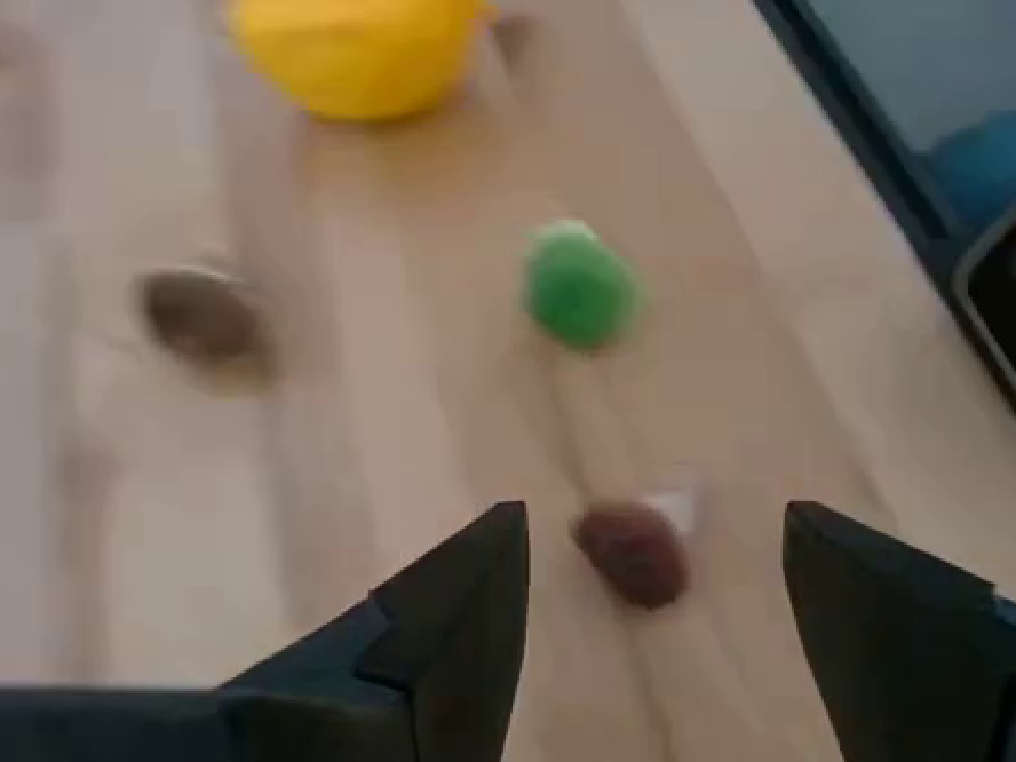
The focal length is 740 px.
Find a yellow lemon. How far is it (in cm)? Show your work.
Location: (360, 46)
Edge pixels: (248, 61), (467, 61)
Apparent span = 467 - 248 = 219 px
Real span ~ 6.2 cm
Depth = focal length * real span / apparent span = 740 * 6.2 / 219 = 20.9 cm
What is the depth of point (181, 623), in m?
0.164
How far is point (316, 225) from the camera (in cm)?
21.6
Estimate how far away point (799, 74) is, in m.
0.248
